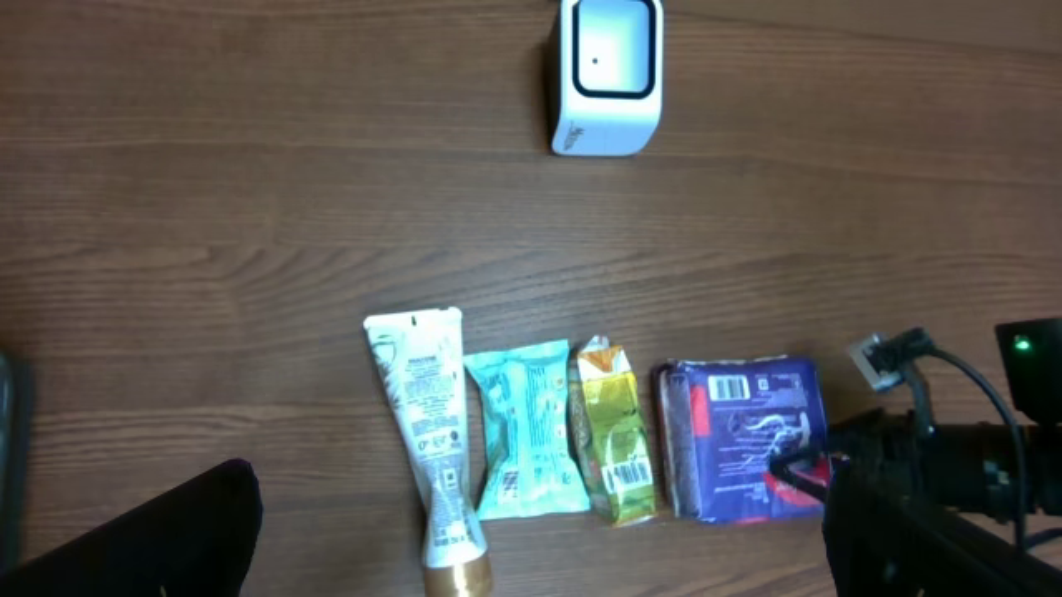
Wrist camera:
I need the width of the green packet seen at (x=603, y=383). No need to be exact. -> The true width of the green packet seen at (x=603, y=383) is 5 centimeters.
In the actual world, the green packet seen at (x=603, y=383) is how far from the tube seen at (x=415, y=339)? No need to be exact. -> Between the green packet seen at (x=603, y=383) and the tube seen at (x=415, y=339), the distance is 15 centimeters.
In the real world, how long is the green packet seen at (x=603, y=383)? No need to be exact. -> The object referred to as the green packet seen at (x=603, y=383) is roughly 14 centimeters long.
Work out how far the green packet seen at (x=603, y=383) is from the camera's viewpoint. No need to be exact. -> From the lens, the green packet seen at (x=603, y=383) is about 42 centimeters away.
